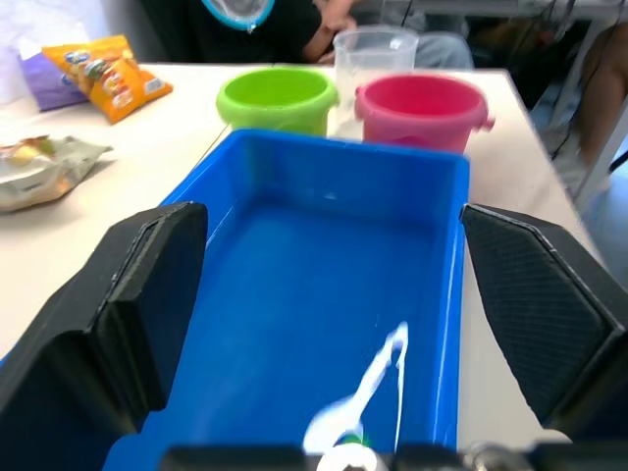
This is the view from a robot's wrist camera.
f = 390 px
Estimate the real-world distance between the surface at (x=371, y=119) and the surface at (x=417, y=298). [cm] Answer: approx. 16.1 cm
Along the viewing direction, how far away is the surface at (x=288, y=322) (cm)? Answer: approx. 26.0 cm
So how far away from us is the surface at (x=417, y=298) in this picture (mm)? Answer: approx. 265 mm
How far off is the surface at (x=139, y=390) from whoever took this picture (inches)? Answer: approx. 2.5 in
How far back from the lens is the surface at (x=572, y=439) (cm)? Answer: approx. 6.4 cm
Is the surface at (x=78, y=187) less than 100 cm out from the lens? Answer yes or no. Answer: yes
